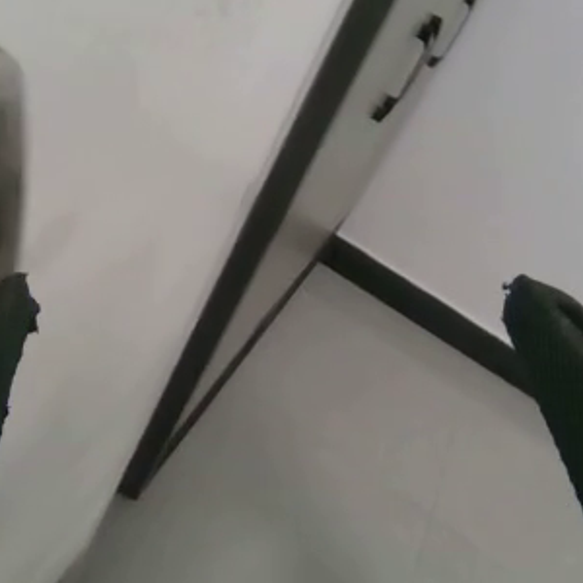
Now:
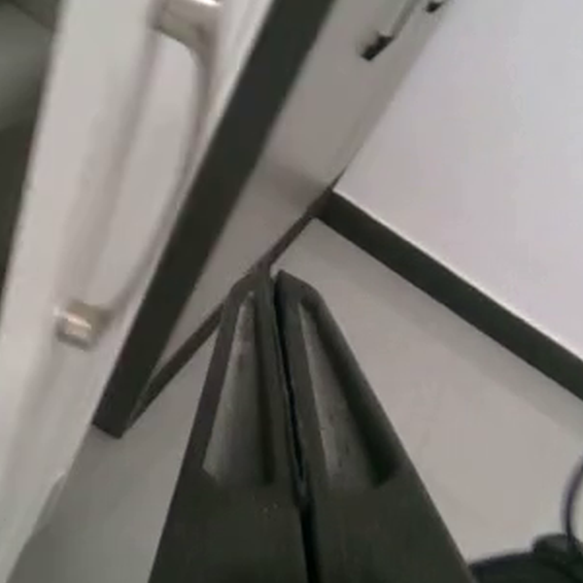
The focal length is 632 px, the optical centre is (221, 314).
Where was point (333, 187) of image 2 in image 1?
[336, 232]
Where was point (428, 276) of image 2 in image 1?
[433, 316]
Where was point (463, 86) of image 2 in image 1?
[463, 131]
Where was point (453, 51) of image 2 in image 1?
[452, 98]
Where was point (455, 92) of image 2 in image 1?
[455, 137]
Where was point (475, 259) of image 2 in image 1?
[480, 298]
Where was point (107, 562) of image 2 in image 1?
out of view
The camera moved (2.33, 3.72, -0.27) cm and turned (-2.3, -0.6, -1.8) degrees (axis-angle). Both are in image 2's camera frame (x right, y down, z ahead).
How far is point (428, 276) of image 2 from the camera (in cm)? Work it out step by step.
In image 1: (433, 316)
Lens distortion: small
With the camera's turn undone = (433, 316) rotated by (2.3, 0.6, 1.8) degrees = (441, 297)
Disparity in y = 297 − 276 = 21 px
Pixels from centre = 297 − 314 = -17 px
Depth = (focal length × move down − pixels from centre × move ahead) / disparity = (632 × 3.72 − (-17) × (-0.27)) / 21 = (2351.04 − 4.59) / 21 = 2346.45 / 21 = 111.7 cm
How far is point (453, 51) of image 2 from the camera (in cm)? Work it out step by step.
In image 1: (452, 98)
Lens distortion: small
With the camera's turn undone = (452, 98) rotated by (2.3, 0.6, 1.8) degrees = (470, 76)
Disparity in y = 76 − 51 = 25 px
Pixels from centre = 76 − 314 = -238 px
Depth = (focal length × move down − pixels from centre × move ahead) / disparity = (632 × 3.72 − (-238) × (-0.27)) / 25 = (2351.04 − 64.26) / 25 = 2286.78 / 25 = 91.5 cm
